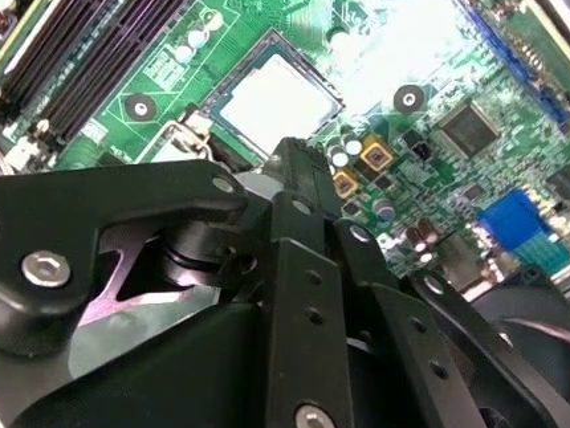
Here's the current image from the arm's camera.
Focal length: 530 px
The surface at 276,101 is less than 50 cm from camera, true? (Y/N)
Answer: Y
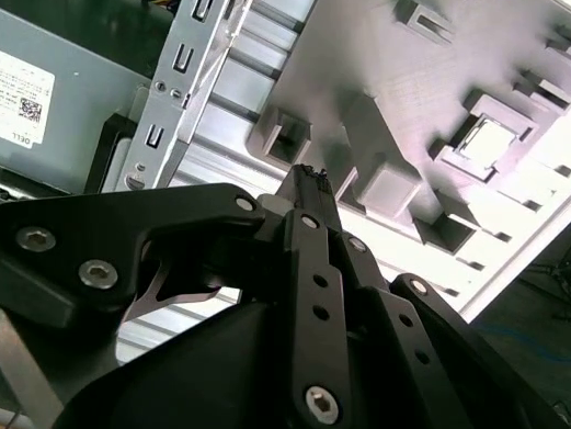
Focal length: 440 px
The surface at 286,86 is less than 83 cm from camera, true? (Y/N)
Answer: Y
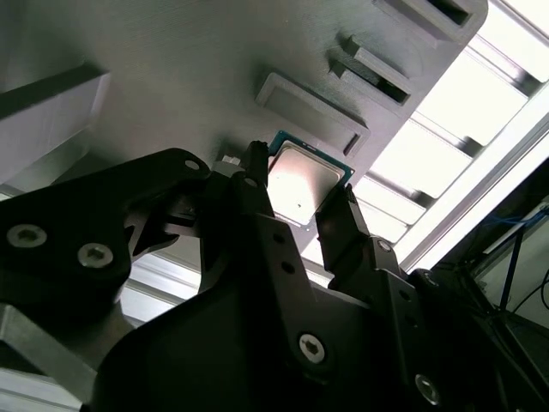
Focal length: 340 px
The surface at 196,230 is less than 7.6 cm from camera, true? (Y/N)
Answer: N
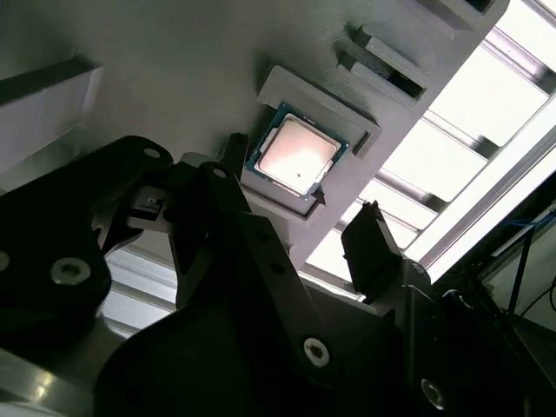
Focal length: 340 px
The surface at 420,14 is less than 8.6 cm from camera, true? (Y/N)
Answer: N
